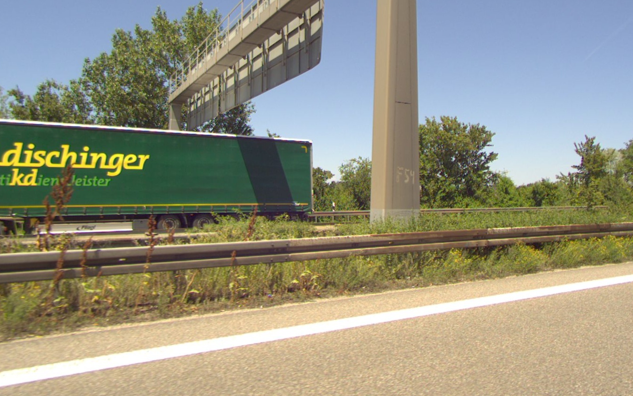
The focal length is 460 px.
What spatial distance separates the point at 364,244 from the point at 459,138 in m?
35.4

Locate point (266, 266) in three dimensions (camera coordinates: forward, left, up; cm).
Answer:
(638, 69, -89)

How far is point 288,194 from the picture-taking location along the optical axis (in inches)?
824

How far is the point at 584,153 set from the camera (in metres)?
56.7

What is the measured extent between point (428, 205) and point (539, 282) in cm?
208

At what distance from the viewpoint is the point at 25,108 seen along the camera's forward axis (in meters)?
25.4

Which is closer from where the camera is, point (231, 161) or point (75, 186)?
point (75, 186)

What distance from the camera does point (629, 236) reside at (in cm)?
1093

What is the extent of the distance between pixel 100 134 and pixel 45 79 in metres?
12.2

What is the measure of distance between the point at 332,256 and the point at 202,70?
15.3 metres

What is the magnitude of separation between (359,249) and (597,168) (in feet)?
217

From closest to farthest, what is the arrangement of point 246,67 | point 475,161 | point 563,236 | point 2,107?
point 563,236
point 246,67
point 2,107
point 475,161

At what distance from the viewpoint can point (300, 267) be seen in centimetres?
648

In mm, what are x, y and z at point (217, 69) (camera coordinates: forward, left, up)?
(19891, 4352, 5415)

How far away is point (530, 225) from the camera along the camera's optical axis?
915 cm

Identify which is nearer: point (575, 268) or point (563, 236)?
point (575, 268)

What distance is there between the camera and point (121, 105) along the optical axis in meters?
25.4

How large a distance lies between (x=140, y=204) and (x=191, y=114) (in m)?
9.14

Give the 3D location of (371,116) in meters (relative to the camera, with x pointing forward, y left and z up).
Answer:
(9.04, -1.08, 1.55)

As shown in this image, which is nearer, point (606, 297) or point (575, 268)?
point (606, 297)

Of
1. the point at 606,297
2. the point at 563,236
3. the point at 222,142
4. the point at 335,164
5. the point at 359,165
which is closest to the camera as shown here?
the point at 606,297

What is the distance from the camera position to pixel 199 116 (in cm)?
2427

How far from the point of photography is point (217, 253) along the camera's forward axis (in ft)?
19.3
